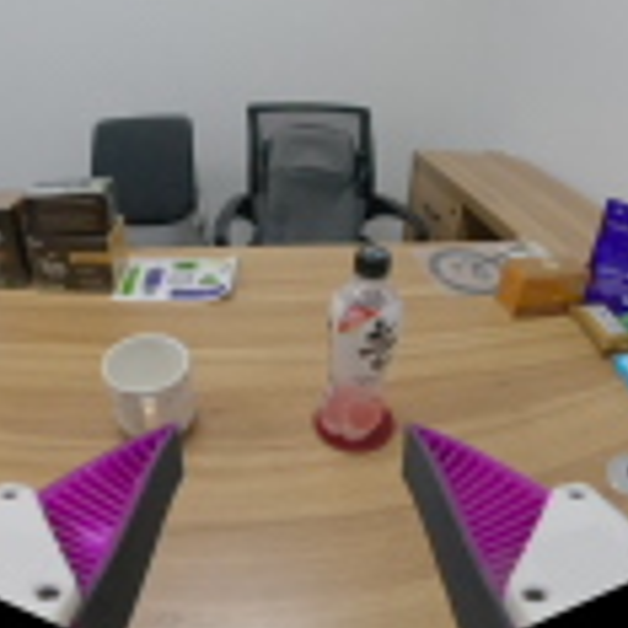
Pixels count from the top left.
1. Say whether pixel 614,206 sits closer to the lens than pixel 99,625 does.
no
2. What's the depth to pixel 45,265, in millimetres?
659 mm
3. Pixel 410,523 is how far from the camera, in millimetres?
406 mm
4. Along the viewing direction, how far away is pixel 501,254, in millimetres?
894 mm
5. Depth of pixel 238,104 from the viewer, in millimetres?
1700 mm
6. How far away does pixel 308,56 sit from the point where this was shot, in millimetres?
1635 mm
7. Work out how far pixel 614,206 is from pixel 45,265. Report lengths in millimetres.
946 mm
